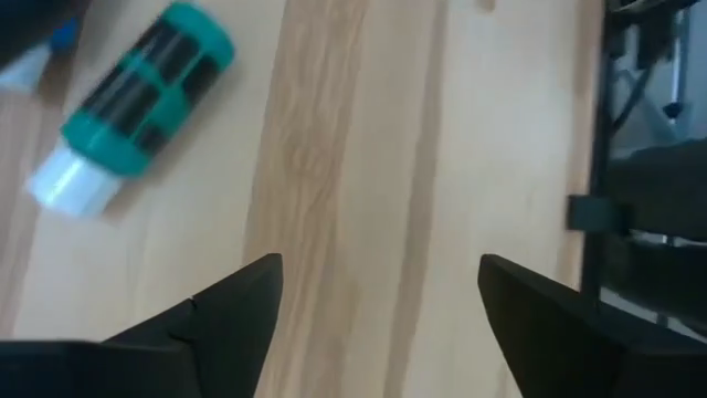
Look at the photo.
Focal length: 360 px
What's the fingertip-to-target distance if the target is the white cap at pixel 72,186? approx. 12.7 centimeters
